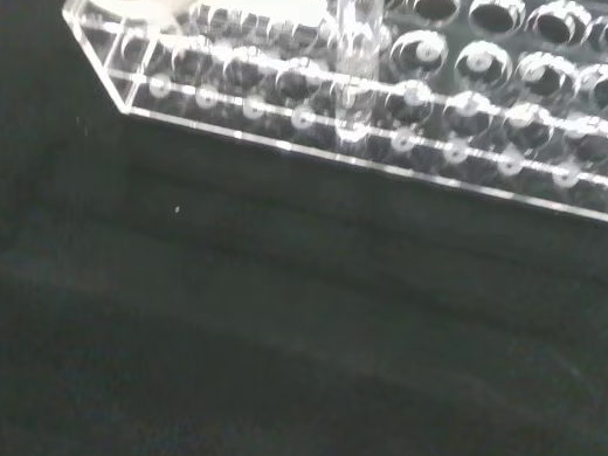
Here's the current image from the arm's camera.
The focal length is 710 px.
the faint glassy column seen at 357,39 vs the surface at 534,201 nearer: The faint glassy column seen at 357,39
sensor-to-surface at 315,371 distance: 29.4 centimetres
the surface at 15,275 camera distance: 31.6 centimetres
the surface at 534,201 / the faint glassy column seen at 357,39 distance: 11.2 centimetres
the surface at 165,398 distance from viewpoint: 29.4 centimetres
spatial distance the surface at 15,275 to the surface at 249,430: 12.6 centimetres
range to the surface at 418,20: 31.0 centimetres
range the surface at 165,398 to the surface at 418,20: 19.2 centimetres
